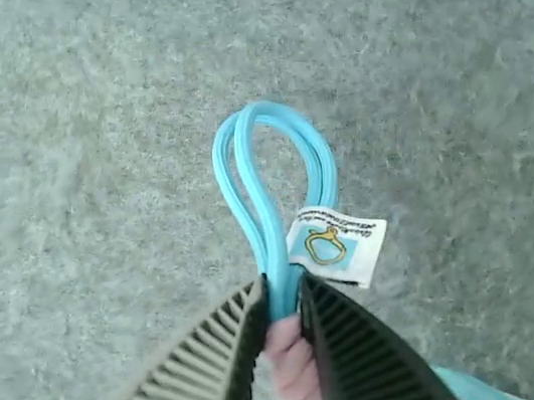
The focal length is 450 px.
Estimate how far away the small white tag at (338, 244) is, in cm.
14.2
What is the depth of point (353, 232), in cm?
14.2
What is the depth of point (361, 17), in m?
0.21
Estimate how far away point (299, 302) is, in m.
0.13
